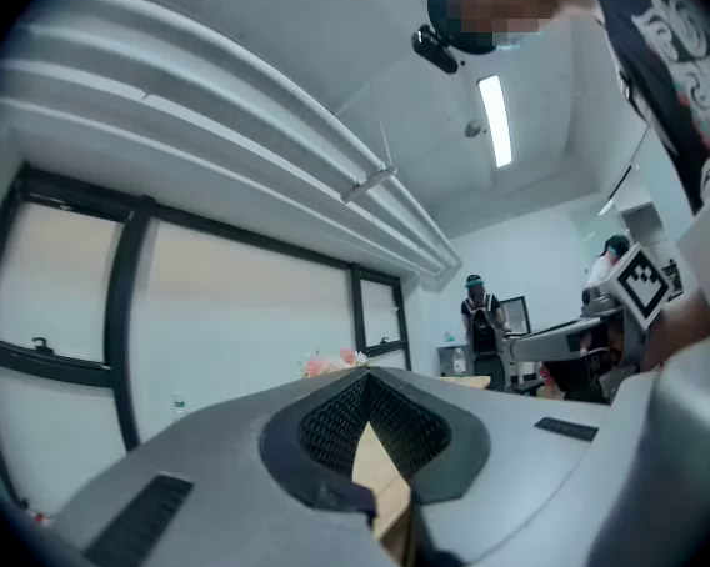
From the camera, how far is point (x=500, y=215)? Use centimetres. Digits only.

256.7

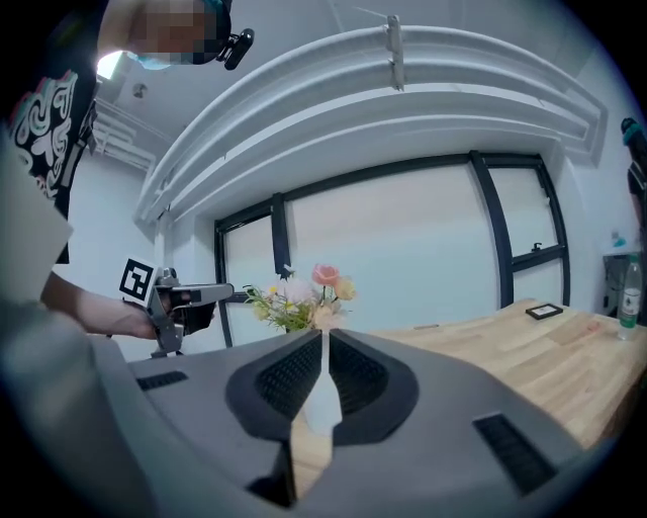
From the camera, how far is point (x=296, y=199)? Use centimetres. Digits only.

131.9

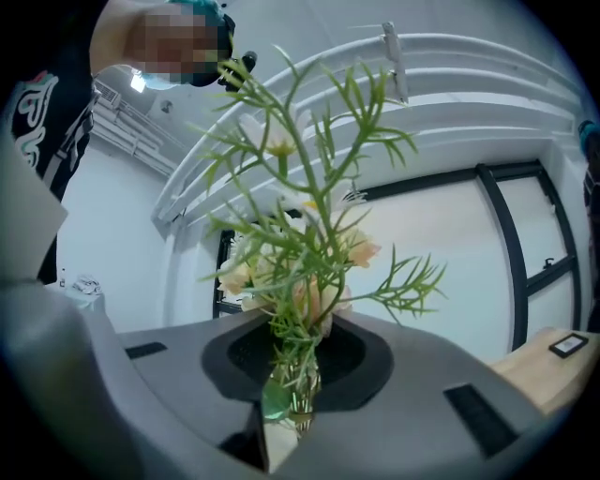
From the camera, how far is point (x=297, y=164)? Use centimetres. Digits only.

97.8

